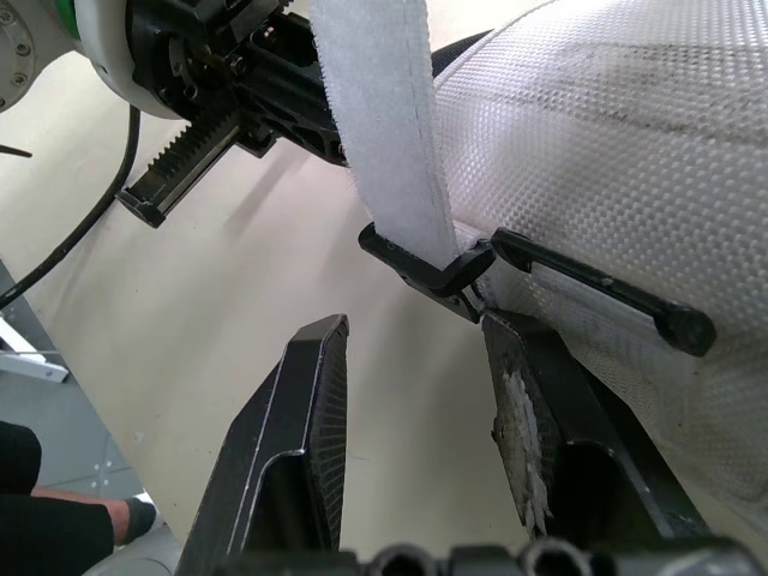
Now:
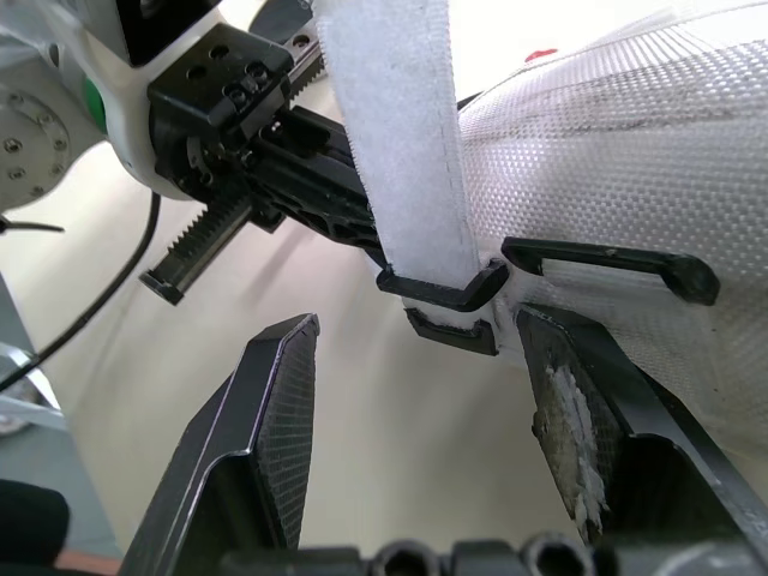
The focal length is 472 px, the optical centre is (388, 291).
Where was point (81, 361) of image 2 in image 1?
[57, 283]
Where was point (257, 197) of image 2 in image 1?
[246, 113]
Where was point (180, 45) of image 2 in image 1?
out of view
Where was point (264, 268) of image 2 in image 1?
[251, 192]
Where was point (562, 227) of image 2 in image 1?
moved
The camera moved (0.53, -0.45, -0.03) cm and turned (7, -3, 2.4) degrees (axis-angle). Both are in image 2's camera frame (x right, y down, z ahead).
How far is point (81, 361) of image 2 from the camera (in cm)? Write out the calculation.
Match in image 1: (57, 283)
Lens distortion: small
With the camera's turn undone = (57, 283) rotated by (-7, 3, -2.4) degrees = (92, 353)
Shift in x = 92 - 81 = 11 px
Pixels from centre = 92 - 388 = -296 px
Depth = (focal length * move right - pixels from centre * move ahead) / shift = (472 * 0.53 - (-296) * (-0.03)) / 11 = (250.16 - 8.88) / 11 = 241.28 / 11 = 21.9 cm
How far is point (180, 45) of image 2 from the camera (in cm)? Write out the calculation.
Match in image 1: out of view, so can't triangulate
Depth by eye ~ 12.4 cm
